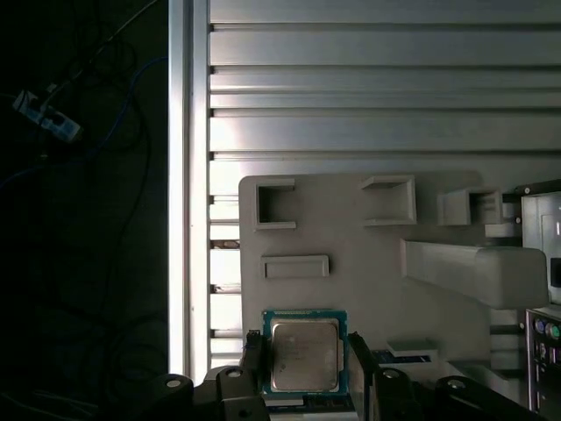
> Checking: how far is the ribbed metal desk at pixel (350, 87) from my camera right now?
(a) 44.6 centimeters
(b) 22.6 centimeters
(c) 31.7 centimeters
c
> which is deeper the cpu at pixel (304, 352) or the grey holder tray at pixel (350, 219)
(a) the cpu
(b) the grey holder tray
b
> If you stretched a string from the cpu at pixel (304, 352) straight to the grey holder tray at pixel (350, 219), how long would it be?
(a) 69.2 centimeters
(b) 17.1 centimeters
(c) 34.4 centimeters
b
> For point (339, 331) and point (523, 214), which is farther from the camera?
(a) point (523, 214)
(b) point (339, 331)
a
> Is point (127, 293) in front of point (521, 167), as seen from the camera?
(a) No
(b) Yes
a
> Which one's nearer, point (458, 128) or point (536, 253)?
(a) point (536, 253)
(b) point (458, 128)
a
